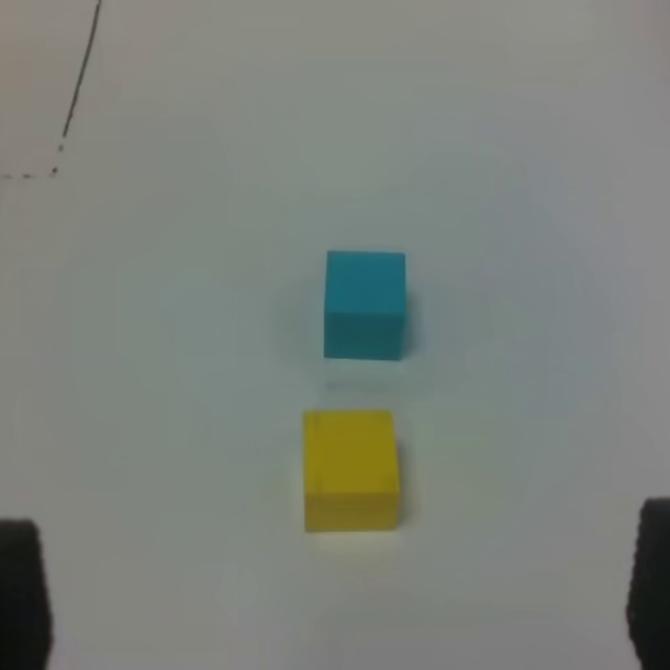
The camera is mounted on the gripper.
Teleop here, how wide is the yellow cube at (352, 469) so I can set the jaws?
0.040m
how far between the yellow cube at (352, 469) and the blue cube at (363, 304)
0.089m
